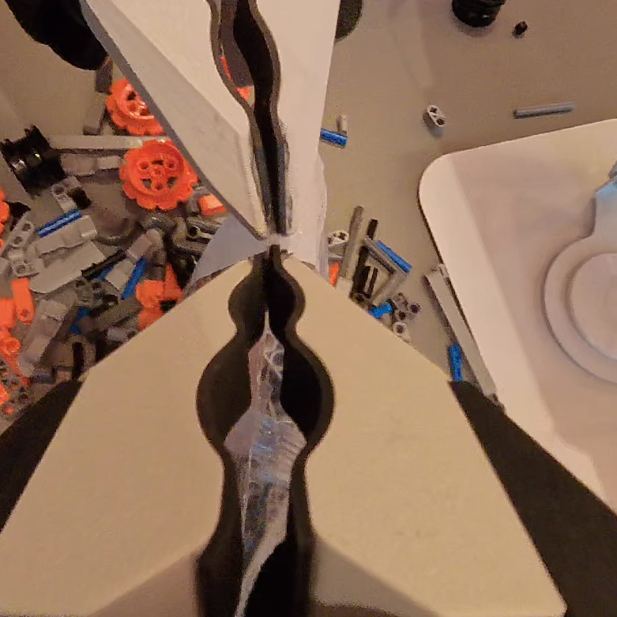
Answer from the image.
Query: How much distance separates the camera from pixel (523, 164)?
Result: roughly 38.5 cm
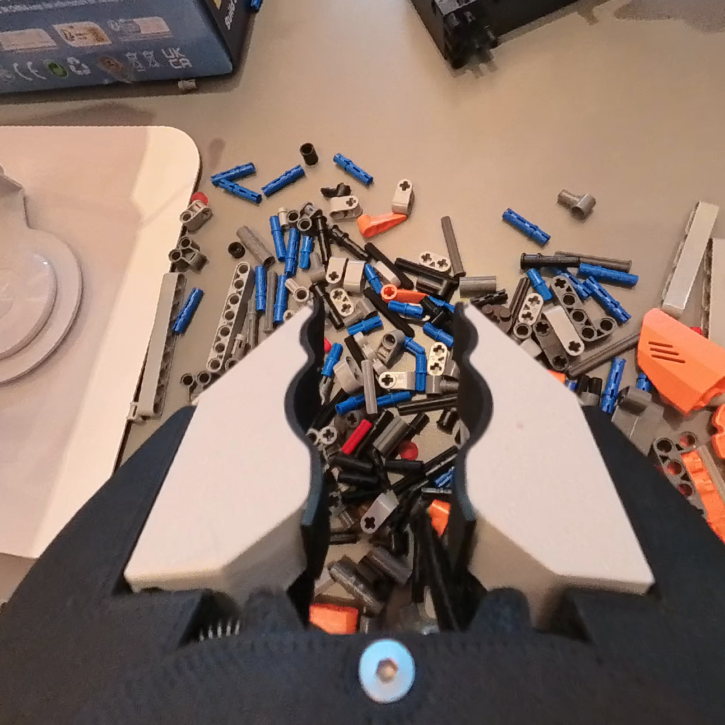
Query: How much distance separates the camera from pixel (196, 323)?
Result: roughly 22.6 cm
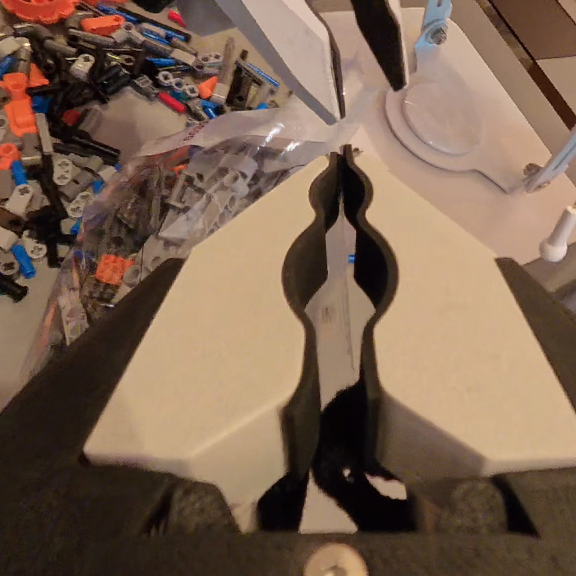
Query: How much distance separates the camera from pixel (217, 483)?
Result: roughly 7.1 cm
